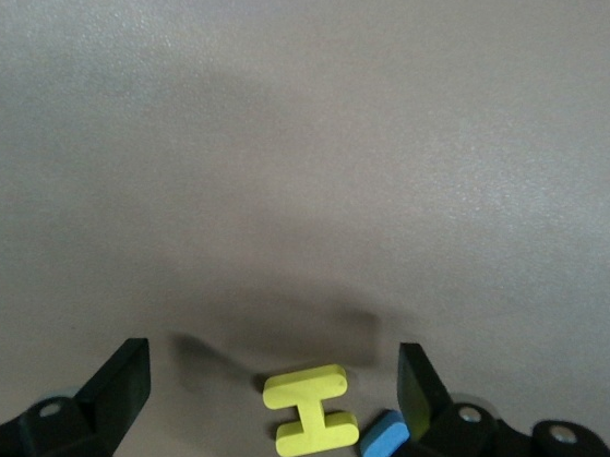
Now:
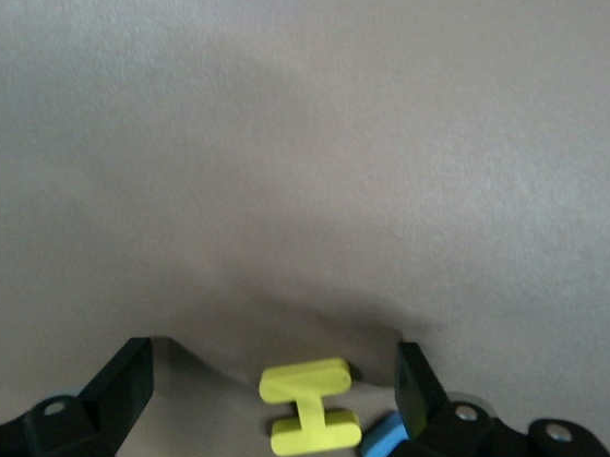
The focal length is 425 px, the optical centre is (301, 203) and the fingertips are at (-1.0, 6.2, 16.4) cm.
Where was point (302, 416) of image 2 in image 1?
[304, 419]
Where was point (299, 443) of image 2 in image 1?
[302, 444]
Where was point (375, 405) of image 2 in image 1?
[372, 403]
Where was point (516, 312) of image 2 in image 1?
[497, 313]
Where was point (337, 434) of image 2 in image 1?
[337, 434]
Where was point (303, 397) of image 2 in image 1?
[304, 402]
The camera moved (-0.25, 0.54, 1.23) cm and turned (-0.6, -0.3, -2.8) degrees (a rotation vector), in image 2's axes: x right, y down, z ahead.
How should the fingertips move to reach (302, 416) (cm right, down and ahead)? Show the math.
Same point in image 1: (304, 419)
Lens distortion: small
Corrected for the turn = (304, 419) rotated by (0.6, 0.3, 2.8) degrees = (296, 413)
Parallax in x = 296 - 302 = -6 px, too small to triangulate
Depth ≈ 14.4 cm
Right of the camera = (x - centre x) × depth / focal length = (302 - 301) × 14.4 / 425 = 0.0 cm
Down from the camera = (y - centre y) × depth / focal length = (416 - 203) × 14.4 / 425 = 7.2 cm
Offset = (right, down, depth) - fingertips = (0.0, 7.2, 14.4) - (-1.0, 6.2, 16.4) = (1.0, 1.0, -2.0) cm
Between the fingers? yes
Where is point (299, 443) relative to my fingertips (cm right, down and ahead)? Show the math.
Same point in image 1: (302, 444)
Lens distortion: small
Corrected for the turn = (302, 444) rotated by (0.6, 0.3, 2.8) degrees = (293, 438)
Parallax in x = 293 - 299 = -6 px, too small to triangulate
Depth ≈ 14.6 cm
Right of the camera ≈ -0.1 cm
Down from the camera ≈ 8.4 cm
Offset = (right, down, depth) - fingertips = (-0.1, 8.4, 14.6) - (-1.0, 6.2, 16.4) = (0.9, 2.2, -1.8) cm
Between the fingers? no
